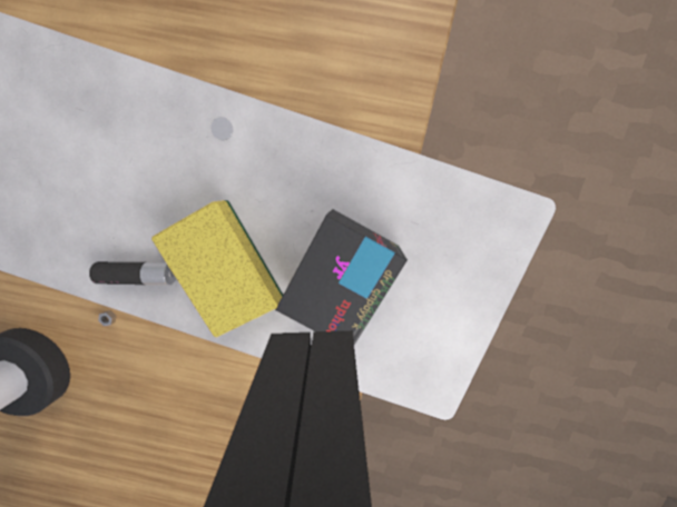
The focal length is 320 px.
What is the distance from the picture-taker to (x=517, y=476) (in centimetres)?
105.2

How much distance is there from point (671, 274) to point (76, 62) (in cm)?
129.8

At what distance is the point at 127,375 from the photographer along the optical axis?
13.12 inches

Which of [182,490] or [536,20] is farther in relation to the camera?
[536,20]

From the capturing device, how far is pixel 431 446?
1.05m

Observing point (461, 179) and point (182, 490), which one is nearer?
point (461, 179)

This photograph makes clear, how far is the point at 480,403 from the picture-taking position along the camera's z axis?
3.291 feet

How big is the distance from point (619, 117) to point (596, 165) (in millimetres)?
120

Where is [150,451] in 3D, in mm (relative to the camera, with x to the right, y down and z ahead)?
(-207, 220, 353)

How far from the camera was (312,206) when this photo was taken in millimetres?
280

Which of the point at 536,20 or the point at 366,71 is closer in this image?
the point at 366,71

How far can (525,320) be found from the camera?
936 mm

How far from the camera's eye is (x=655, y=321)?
91.2 cm

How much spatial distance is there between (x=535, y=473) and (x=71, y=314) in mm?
1330

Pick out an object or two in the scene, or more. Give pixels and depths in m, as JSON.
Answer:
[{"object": "battery", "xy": [131, 274], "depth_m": 0.282}, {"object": "coin", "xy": [222, 128], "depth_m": 0.268}, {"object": "sponge", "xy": [218, 267], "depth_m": 0.267}, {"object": "nut", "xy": [105, 320], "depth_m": 0.317}, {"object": "box", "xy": [342, 277], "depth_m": 0.234}]

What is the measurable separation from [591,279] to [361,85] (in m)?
0.96

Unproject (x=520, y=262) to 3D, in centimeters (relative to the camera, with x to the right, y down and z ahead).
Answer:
(15.7, 0.8, 27.8)

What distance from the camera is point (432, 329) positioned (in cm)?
29.7
